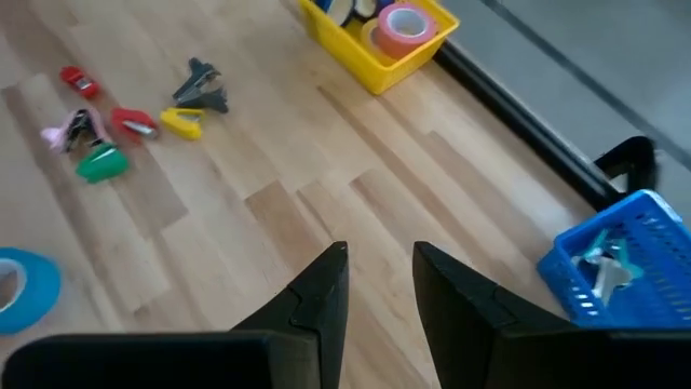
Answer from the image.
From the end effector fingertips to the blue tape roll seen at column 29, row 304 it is 11.8 in.
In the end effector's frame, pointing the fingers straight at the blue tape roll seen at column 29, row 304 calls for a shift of 9.9 in to the left and 4.4 in down.
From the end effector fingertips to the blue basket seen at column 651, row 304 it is 13.6 in.
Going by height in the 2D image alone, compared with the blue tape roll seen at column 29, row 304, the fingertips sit higher.
